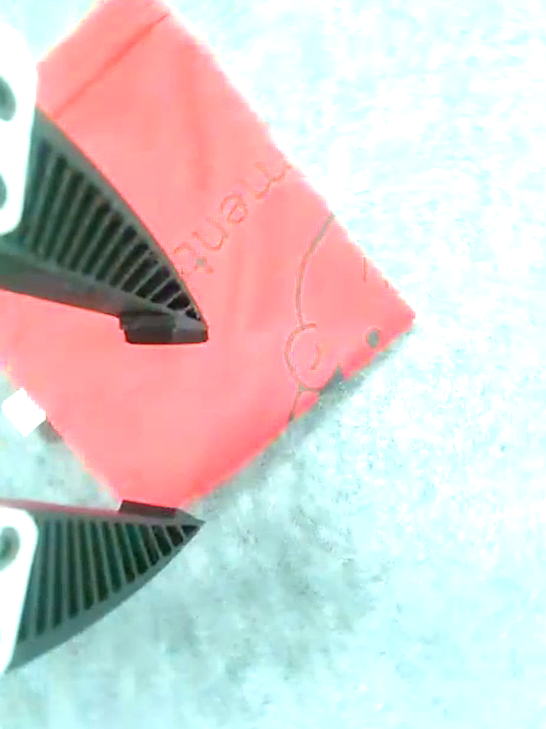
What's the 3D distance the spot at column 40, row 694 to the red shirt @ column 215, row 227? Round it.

0.21m

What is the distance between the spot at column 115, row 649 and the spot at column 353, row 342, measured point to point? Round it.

0.17m

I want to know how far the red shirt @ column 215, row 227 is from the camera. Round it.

0.24m

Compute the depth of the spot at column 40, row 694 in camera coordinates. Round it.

0.23m

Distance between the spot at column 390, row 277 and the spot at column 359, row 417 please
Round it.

0.07m

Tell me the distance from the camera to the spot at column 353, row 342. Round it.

0.24m

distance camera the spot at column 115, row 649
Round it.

0.23m

